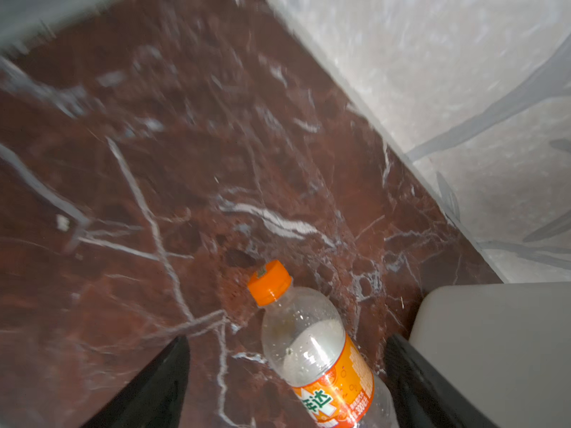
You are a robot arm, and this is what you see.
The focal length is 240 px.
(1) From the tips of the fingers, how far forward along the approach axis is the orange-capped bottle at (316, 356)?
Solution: 1.7 inches.
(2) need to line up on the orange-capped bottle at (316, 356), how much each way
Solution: 0.8 inches to the right / 2.6 inches down.
